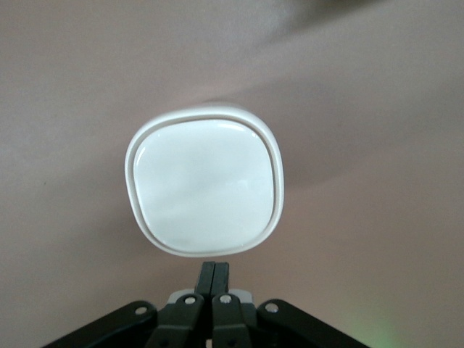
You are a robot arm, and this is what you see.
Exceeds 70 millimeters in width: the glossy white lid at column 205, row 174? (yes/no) yes
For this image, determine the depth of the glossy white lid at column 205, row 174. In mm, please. 230 millimeters
